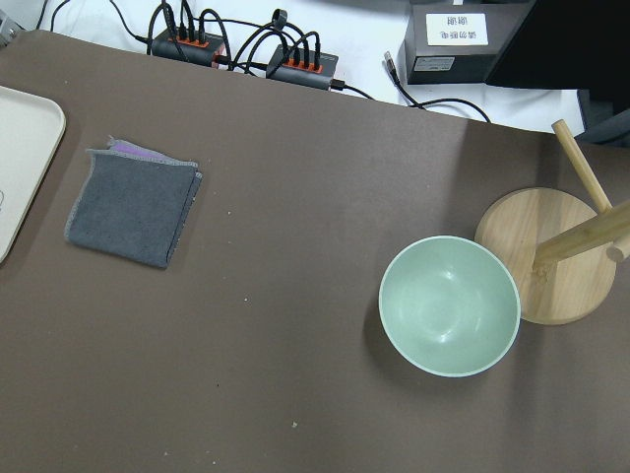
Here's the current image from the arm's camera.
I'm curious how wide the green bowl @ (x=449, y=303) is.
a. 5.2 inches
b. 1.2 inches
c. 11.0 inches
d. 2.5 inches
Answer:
a.
